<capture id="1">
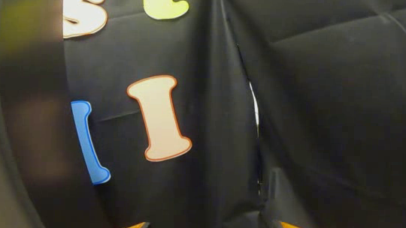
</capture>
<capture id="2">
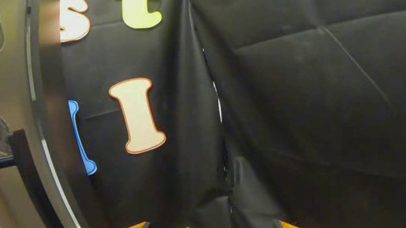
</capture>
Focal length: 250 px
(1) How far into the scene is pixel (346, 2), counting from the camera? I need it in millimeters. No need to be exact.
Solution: 395
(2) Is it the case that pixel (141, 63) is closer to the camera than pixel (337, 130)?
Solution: no
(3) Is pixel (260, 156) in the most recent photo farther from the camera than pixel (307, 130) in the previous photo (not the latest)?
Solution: yes
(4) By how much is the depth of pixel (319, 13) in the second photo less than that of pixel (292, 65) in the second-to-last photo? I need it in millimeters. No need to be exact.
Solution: 90
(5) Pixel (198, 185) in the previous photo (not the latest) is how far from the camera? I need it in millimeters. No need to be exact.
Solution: 836
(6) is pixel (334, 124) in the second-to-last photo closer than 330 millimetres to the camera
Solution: no
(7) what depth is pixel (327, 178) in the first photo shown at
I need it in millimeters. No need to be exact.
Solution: 532
